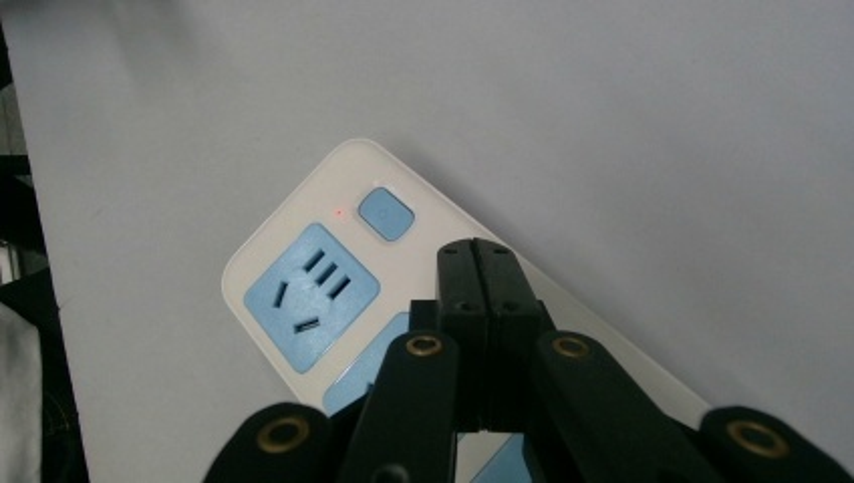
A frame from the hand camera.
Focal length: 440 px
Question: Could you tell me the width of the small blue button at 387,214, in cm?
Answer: 1.1

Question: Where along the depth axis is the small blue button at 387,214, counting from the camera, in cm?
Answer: 13.1

